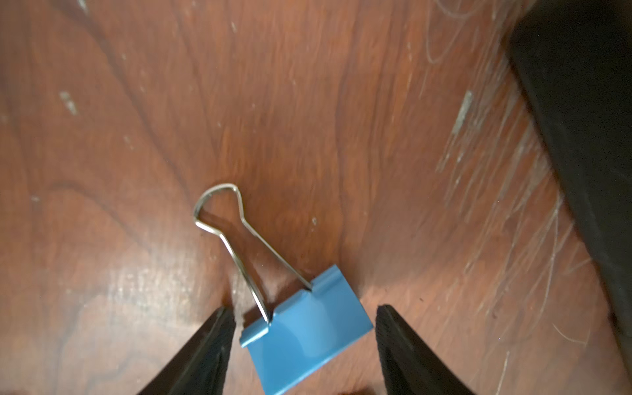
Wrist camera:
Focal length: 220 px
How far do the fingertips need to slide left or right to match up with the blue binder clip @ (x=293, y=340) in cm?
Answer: left by 0.6 cm
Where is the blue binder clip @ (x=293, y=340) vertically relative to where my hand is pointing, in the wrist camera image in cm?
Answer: down by 0.6 cm
